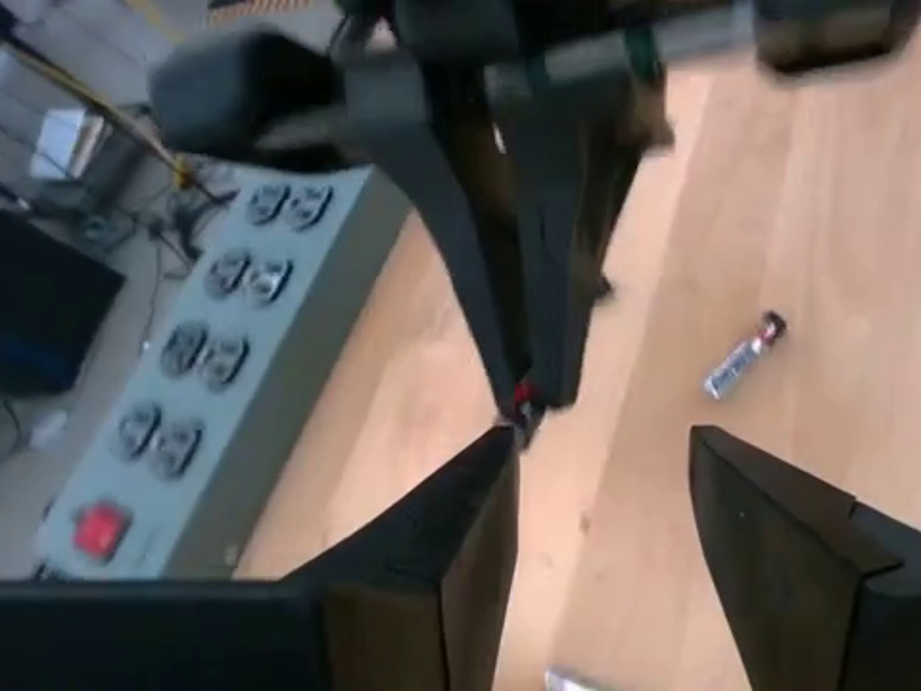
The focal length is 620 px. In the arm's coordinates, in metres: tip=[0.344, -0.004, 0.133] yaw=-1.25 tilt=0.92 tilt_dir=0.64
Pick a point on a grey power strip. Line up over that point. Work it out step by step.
Grey power strip: pixel (158, 505)
Where the gripper would land: (728, 584)
Offset right in the picture ≈ -0.265 m
Offset up in the picture ≈ 0.045 m
Picture right, in the arm's axes = (cos(yaw), sin(yaw)) = (cos(-1.25), sin(-1.25)) = (0.315, -0.949)
Picture up, in the arm's axes = (-sin(yaw), cos(yaw)) = (0.949, 0.315)
Move = offset right · picture right + offset up · picture up = -0.265 · (0.315, -0.949) + 0.045 · (0.949, 0.315) = (-0.041, 0.266) m
New position = tip + move = (0.344, -0.004) + (-0.041, 0.266) = (0.303, 0.262) m
Length of the move = √((-0.041)² + 0.266²) = 0.269 m
Lined up before moving (within 0.02 m)? 0.269 ≥ 0.02, so no
